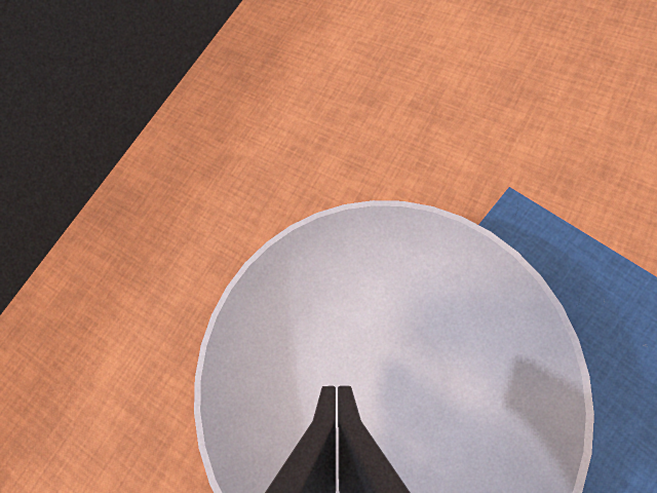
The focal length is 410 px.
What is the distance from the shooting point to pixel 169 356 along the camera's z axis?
0.798ft

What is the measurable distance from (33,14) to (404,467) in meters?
0.468

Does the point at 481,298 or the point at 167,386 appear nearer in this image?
the point at 481,298

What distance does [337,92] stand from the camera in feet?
0.960

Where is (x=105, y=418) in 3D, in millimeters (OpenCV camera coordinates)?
(-130, 100, 236)

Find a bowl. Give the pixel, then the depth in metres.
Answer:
(408, 350), 0.223 metres

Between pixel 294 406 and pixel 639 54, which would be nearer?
pixel 294 406

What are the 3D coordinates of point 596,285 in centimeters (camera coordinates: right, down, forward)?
(14.9, 2.1, 22.5)

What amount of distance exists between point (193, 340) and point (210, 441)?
0.074 metres

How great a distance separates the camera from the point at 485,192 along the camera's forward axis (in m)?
0.252

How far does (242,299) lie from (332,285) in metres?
0.052

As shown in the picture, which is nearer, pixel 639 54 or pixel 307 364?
pixel 307 364

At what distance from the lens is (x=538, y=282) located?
185 millimetres

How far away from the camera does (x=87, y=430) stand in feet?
0.771

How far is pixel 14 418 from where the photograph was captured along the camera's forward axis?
24.3 centimetres

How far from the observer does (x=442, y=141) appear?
26.8 centimetres

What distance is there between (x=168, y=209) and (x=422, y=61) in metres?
0.207

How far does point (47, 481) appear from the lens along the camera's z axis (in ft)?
0.750
